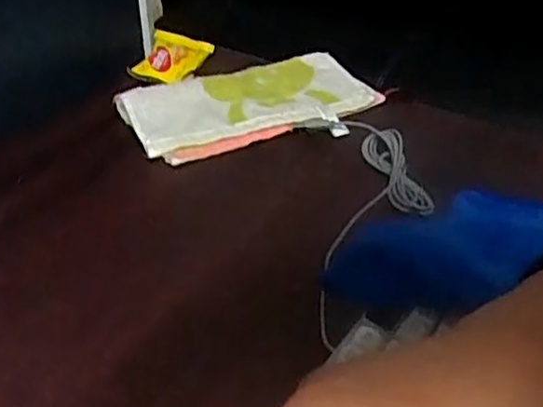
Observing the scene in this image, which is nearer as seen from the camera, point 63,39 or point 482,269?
point 482,269

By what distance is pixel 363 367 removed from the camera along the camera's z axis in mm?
259

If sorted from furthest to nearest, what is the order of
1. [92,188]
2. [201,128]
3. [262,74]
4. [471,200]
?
[262,74] > [201,128] > [92,188] > [471,200]

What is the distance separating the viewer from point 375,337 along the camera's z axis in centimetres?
39.9

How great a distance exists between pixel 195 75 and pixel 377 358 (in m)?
0.486

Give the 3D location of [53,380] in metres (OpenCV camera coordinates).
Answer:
(-0.135, 0.109, 0.402)

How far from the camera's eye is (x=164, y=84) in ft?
2.195

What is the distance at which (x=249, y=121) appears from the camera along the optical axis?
0.631 meters

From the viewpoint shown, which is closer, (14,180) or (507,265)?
(507,265)

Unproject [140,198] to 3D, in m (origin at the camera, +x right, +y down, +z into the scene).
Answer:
(-0.112, -0.004, 0.557)

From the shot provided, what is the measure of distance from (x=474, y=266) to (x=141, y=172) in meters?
0.298

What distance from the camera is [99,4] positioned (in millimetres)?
694

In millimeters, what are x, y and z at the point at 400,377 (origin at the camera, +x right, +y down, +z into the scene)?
(49, 66, 250)

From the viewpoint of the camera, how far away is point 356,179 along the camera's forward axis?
58.5 cm

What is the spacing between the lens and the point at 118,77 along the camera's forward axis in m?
0.666

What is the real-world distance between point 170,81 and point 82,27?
0.102 m

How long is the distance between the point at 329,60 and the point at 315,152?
0.151 meters

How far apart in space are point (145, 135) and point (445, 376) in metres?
0.419

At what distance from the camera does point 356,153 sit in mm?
609

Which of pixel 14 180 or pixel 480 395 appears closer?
pixel 480 395

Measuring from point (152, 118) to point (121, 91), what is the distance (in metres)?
0.070

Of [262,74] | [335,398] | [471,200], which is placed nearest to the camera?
[335,398]

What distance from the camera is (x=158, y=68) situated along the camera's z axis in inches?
27.50
